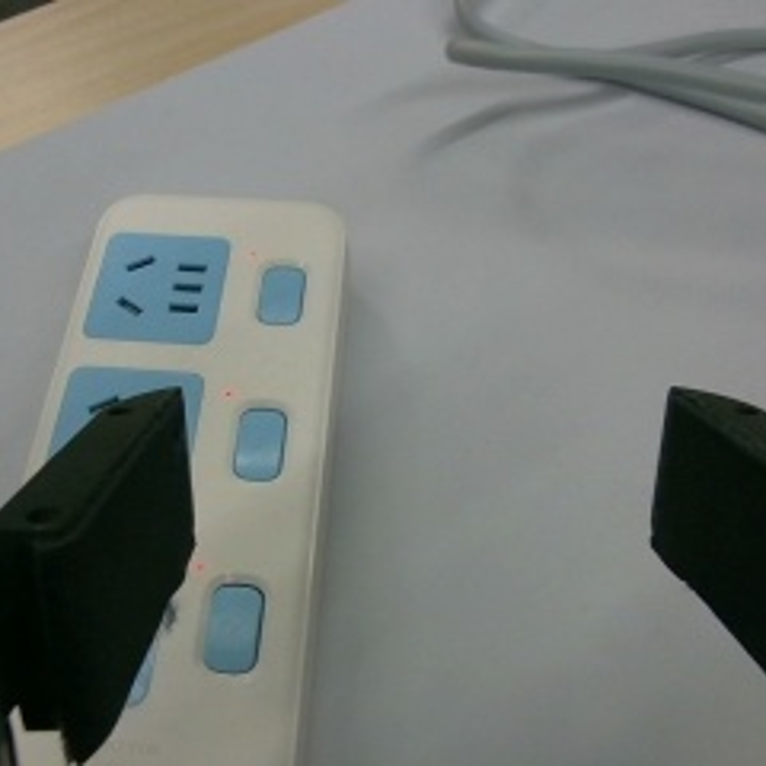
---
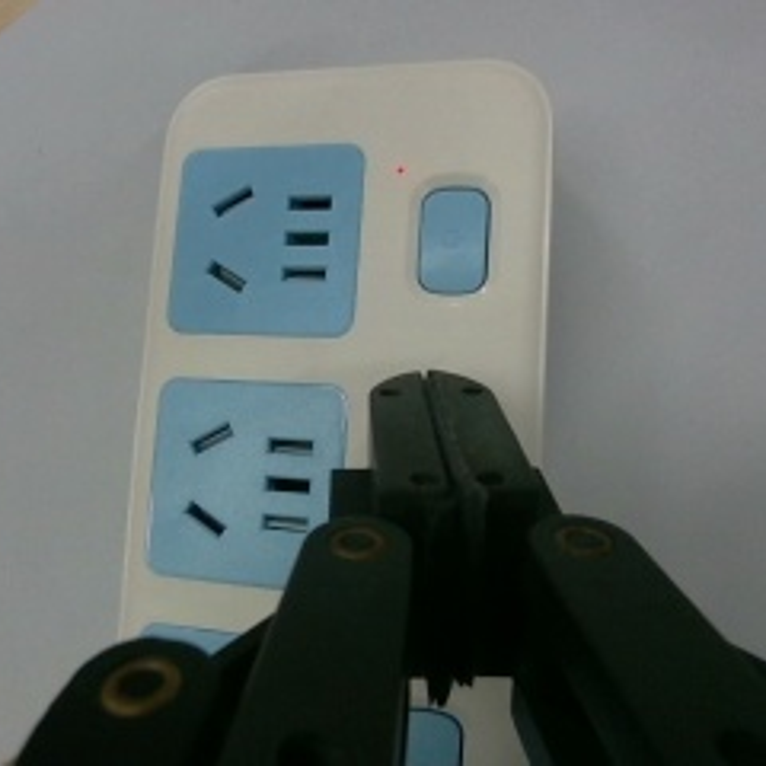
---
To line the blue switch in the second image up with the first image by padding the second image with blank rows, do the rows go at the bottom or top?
top
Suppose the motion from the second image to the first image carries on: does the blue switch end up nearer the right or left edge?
left
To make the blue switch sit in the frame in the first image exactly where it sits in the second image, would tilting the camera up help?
no
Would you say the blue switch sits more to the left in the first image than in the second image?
yes
